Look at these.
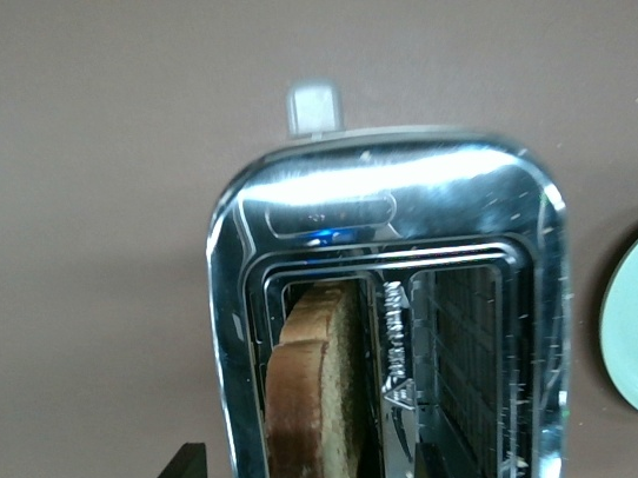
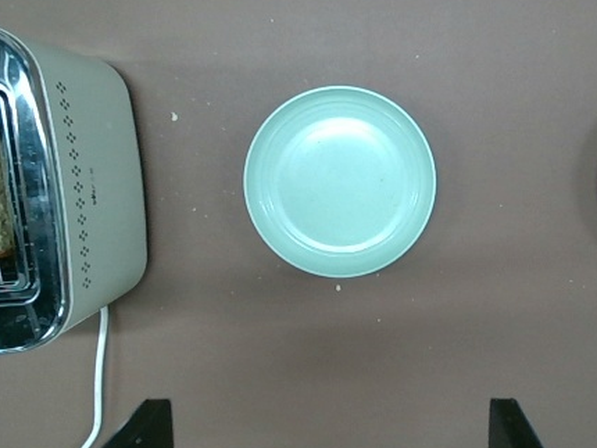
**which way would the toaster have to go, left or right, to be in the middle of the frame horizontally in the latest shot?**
right

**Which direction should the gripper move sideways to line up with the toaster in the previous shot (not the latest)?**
right

